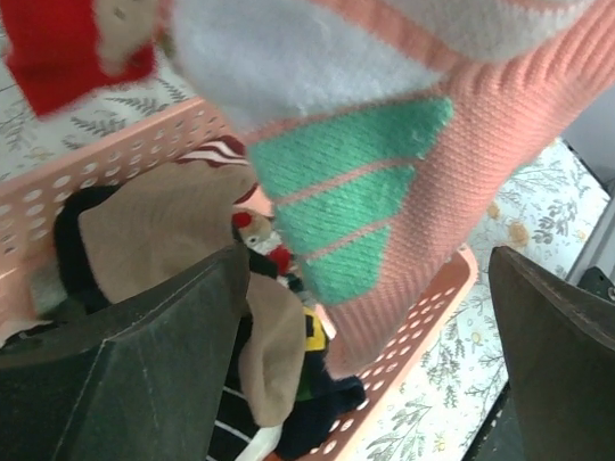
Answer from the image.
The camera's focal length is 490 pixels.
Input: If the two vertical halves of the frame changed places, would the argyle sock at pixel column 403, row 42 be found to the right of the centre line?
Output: no
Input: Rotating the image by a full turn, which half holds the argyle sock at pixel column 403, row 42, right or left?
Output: right
